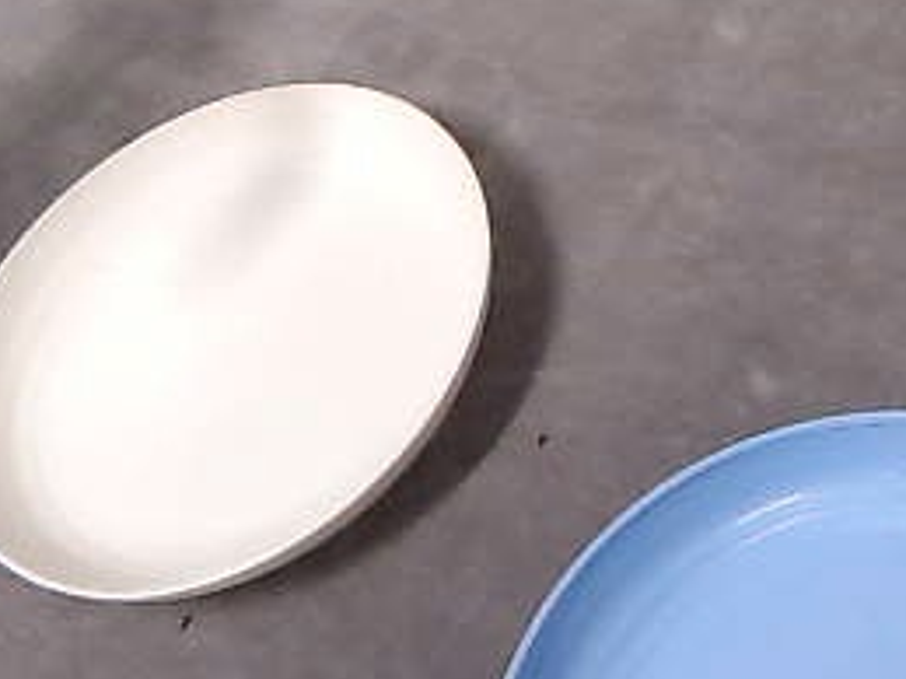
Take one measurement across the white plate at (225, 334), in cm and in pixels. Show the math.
Actual size ≈ 19.9 cm
Opposite edges: (2, 562), (437, 127)
Size in the image = √((437 - 2)² + (562 - 127)²) = 615 px
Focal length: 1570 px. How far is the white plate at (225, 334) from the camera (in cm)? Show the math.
Distance = focal length · actual size / size in the image = 1570 · 19.9 / 615 = 50.8 cm
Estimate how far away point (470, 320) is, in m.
0.483
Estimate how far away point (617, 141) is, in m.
0.537
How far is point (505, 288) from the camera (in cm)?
51.6
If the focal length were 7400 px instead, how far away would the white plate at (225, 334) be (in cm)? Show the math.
Distance = focal length · actual size / size in the image = 7400 · 19.9 / 615 = 239.4 cm
